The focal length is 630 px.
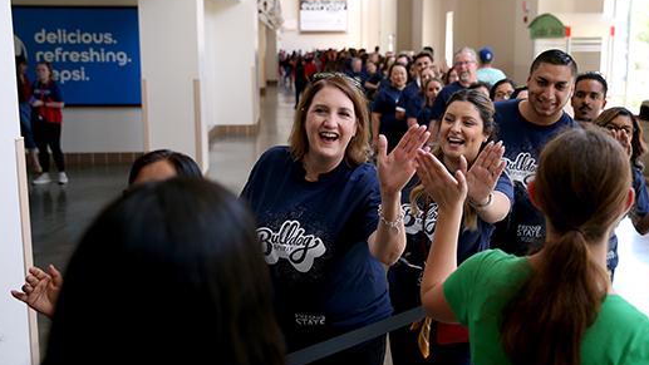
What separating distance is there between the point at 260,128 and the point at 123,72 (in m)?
5.98

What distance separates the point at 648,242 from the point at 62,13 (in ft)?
28.5

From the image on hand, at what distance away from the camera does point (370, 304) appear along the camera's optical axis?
2228 mm

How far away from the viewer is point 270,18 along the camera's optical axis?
27551 millimetres

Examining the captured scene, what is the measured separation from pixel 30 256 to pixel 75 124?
25.1ft

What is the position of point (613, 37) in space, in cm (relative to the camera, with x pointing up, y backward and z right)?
(288, -1241, 572)

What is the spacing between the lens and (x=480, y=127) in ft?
9.12

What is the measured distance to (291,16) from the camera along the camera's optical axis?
4871 cm

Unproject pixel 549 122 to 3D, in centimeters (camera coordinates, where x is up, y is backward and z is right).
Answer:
(30, -313, 112)

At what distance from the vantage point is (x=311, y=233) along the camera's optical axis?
2.14 metres

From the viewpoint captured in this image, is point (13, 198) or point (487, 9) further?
point (487, 9)

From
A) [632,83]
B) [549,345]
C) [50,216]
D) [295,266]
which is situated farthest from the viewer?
[632,83]

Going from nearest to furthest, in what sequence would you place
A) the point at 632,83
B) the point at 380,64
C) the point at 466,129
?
1. the point at 466,129
2. the point at 632,83
3. the point at 380,64

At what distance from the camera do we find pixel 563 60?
325 cm

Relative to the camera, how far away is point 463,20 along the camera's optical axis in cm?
1707

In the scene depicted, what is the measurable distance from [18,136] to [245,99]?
1163cm

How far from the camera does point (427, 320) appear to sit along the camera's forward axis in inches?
94.3

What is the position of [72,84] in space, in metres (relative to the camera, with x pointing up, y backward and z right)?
(1.54, -10.07, -3.97)

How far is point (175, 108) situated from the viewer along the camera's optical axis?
835cm

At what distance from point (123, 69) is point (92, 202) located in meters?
3.05

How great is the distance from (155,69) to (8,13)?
5.33 meters

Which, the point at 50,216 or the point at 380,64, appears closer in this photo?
the point at 50,216

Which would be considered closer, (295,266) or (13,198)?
(295,266)
